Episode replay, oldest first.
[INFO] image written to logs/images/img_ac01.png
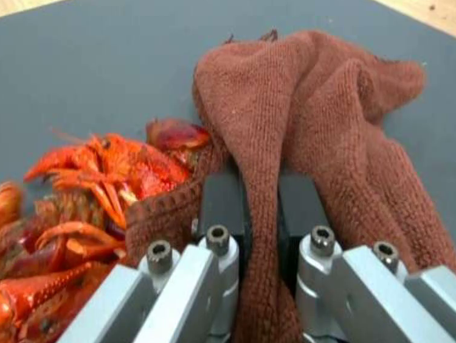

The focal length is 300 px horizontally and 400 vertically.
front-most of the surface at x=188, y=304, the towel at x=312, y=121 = The surface at x=188, y=304
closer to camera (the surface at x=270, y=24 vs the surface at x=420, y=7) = The surface at x=270, y=24
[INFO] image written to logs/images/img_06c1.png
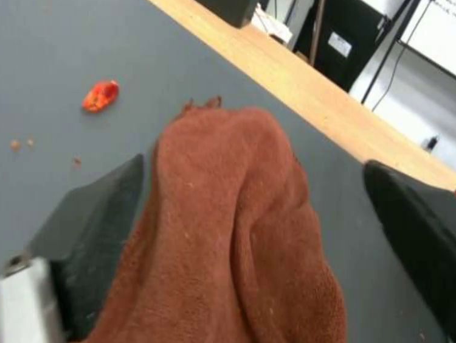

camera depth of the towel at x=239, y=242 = 5.9 inches
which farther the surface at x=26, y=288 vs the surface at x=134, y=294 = The surface at x=134, y=294
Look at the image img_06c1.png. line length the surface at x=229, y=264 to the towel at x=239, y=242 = 0.5 inches
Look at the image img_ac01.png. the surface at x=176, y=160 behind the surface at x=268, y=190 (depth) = 1.7 inches
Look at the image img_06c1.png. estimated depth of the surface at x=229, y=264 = 5.6 inches
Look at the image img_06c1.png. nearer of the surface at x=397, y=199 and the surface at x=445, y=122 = The surface at x=397, y=199
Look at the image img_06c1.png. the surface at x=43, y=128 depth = 7.1 inches
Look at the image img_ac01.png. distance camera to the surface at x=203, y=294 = 3.0 inches
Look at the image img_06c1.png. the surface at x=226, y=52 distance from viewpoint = 16.4 inches
